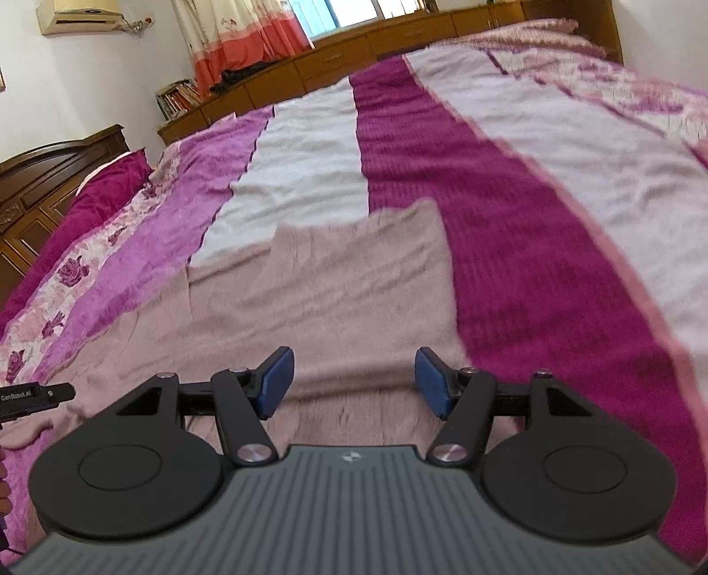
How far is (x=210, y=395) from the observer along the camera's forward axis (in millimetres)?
83

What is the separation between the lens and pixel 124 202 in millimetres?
1079

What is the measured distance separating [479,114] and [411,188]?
0.844 ft

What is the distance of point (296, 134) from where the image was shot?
0.759 m

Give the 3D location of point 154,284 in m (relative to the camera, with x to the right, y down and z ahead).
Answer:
(-0.312, 0.013, 0.453)

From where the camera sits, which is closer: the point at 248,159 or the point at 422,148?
the point at 422,148

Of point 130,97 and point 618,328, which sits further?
point 130,97

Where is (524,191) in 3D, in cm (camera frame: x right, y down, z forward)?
(15.8, -7.8, 27.0)

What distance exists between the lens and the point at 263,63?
2018 mm

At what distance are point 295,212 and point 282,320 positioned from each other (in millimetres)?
210

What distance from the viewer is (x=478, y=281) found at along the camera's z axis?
226 mm

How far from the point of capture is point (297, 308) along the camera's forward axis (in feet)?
0.865

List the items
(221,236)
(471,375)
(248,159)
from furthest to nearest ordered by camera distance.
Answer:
(248,159), (221,236), (471,375)

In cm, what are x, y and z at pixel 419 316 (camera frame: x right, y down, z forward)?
(4.2, 2.5, 20.5)

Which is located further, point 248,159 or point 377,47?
point 377,47

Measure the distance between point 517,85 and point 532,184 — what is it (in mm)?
438

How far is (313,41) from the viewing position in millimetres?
2195

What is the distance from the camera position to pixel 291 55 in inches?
79.69

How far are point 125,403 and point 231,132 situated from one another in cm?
120.5

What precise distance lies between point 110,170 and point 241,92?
1.302 m

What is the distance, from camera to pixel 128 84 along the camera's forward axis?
5.946ft

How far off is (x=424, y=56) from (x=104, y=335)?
101.8 centimetres

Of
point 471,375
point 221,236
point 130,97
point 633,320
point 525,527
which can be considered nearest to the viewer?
point 525,527
